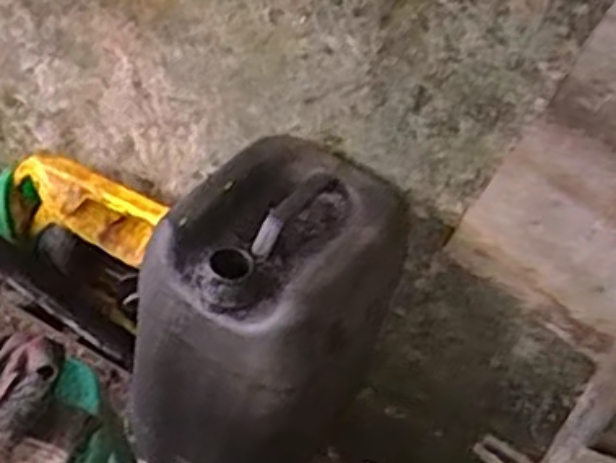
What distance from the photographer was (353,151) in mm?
1105

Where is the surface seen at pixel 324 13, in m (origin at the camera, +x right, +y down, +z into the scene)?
(0.017, -0.230, 1.016)

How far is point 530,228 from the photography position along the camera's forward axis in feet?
3.376

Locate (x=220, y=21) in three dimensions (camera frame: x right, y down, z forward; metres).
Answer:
(-0.098, -0.232, 1.057)

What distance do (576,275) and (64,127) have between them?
74.1cm

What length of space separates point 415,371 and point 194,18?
0.550 m

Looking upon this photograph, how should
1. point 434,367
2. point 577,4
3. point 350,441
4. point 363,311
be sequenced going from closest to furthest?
point 577,4 < point 363,311 < point 434,367 < point 350,441

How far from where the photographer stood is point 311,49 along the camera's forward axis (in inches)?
41.25

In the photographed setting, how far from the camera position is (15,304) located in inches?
53.43

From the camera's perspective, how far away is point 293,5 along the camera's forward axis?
103.1 centimetres

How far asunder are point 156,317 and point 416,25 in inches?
16.08

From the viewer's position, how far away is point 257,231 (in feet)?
3.298

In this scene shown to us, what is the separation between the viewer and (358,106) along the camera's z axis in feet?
3.487

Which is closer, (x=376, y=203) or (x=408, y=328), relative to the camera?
(x=376, y=203)

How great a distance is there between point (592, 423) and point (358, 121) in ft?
1.351

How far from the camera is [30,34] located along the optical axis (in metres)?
1.281

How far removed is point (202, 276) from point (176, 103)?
316mm

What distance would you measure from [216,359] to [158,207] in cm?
33.5

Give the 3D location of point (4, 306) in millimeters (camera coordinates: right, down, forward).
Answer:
(-445, 109, 1361)

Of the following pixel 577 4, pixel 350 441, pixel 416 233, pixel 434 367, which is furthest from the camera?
pixel 350 441

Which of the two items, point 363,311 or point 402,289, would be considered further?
point 402,289

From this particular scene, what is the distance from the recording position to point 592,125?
919 mm

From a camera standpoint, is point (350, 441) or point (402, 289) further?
point (350, 441)
